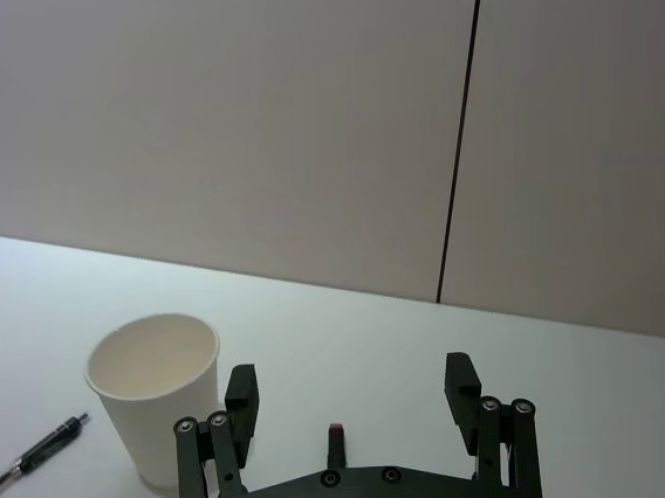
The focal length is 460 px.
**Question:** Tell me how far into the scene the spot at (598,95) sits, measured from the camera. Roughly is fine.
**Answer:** about 41 centimetres

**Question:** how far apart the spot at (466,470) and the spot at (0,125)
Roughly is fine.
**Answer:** about 71 centimetres

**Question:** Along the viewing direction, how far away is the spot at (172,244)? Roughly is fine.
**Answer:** about 65 centimetres

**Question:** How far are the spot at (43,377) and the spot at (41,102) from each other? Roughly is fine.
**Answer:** about 35 centimetres

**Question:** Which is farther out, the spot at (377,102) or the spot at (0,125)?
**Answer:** the spot at (0,125)

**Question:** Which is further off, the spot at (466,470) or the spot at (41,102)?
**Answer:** the spot at (41,102)

